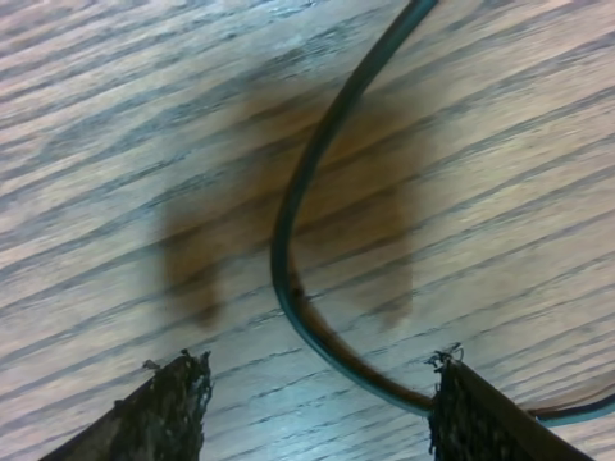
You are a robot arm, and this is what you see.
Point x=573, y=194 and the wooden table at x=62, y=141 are 4.9 inches apart.
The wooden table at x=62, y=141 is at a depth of 3.9 inches.
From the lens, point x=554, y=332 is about 4.5 inches away.
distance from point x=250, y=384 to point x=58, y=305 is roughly 2.1 inches
